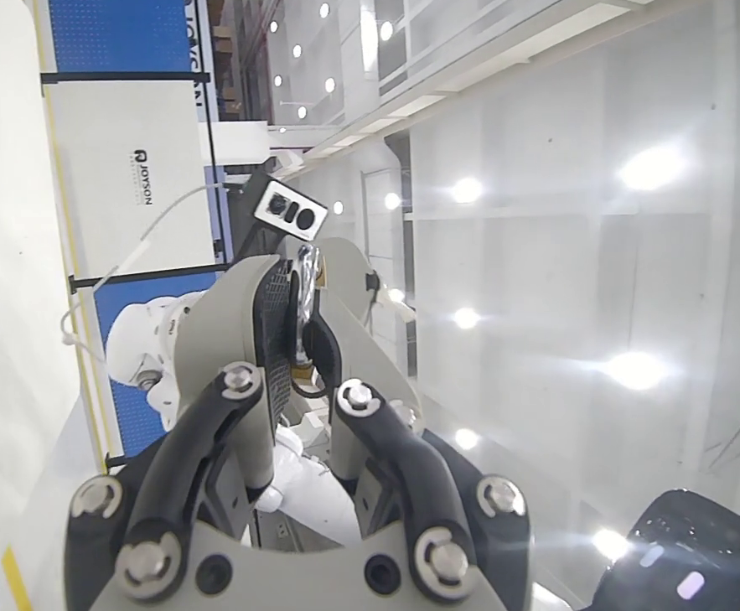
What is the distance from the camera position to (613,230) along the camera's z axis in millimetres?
6207

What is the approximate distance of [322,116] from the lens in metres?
8.802

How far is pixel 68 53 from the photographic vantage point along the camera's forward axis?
239.9 cm

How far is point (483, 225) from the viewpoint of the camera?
787.4cm

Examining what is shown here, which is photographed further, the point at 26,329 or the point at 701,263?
the point at 701,263

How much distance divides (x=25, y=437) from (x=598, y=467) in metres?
8.000

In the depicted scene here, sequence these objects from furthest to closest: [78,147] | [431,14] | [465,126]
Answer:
[465,126], [431,14], [78,147]

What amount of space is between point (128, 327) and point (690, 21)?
7039mm

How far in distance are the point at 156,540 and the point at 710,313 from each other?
6.841 m

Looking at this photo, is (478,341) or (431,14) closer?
(431,14)

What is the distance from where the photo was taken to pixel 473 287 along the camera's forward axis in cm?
825.8

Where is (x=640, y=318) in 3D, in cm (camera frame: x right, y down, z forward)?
(377.2, 17.6, 609.2)

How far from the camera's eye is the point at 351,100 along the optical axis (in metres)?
8.076

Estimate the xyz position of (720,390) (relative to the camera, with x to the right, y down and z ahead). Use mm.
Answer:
(4364, 1058, 5423)

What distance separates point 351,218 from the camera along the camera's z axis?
31.989ft

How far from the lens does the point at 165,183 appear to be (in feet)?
9.321

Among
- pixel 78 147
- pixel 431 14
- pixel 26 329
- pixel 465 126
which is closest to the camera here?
pixel 26 329

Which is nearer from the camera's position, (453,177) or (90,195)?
(90,195)

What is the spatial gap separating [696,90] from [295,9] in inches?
301.16

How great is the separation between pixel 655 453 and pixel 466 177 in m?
5.392

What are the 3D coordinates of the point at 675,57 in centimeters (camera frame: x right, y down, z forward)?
(380.4, -306.9, 517.5)

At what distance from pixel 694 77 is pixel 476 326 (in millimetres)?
4935

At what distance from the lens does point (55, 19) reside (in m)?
2.315
